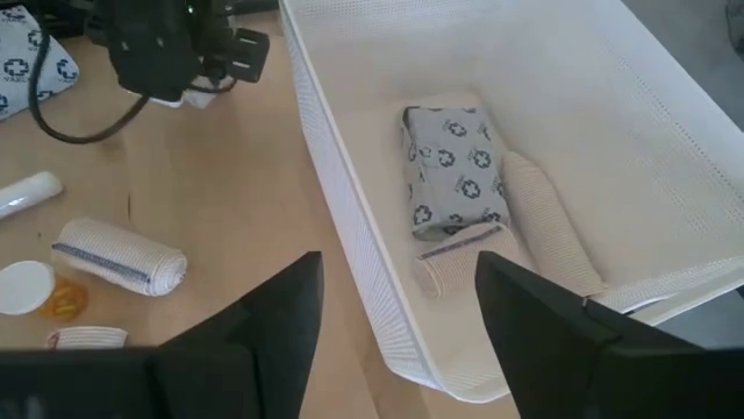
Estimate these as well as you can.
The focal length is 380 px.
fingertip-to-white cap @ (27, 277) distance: 14.6 in
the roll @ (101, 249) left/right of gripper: left
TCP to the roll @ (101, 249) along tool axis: 8.7 in
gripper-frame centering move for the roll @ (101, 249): 10.6 in to the left; 4.1 in down
